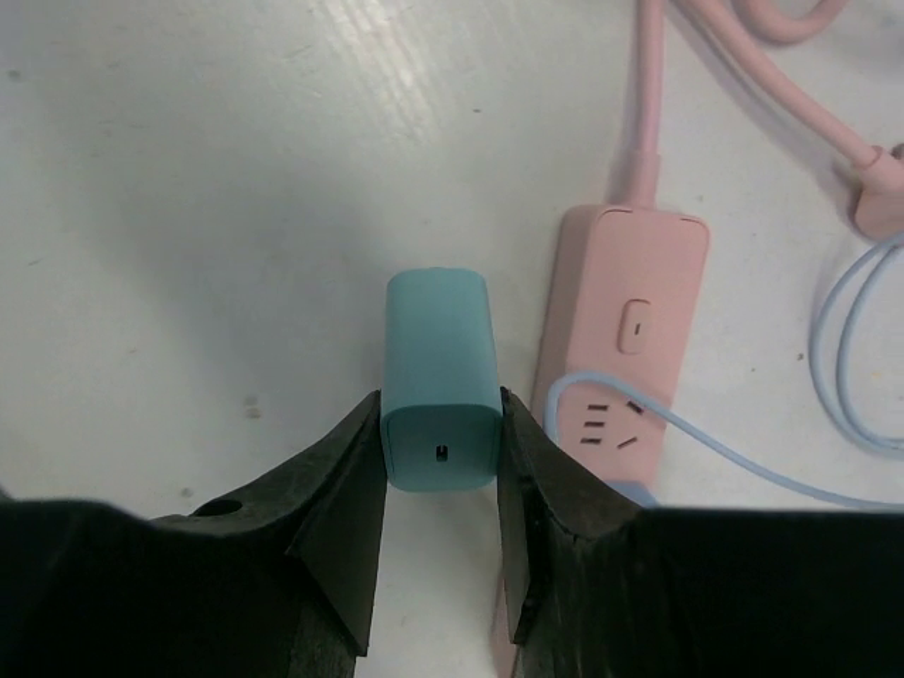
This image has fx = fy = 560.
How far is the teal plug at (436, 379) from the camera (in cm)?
12.4
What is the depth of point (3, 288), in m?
0.169
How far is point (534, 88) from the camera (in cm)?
18.5
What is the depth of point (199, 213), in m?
0.175
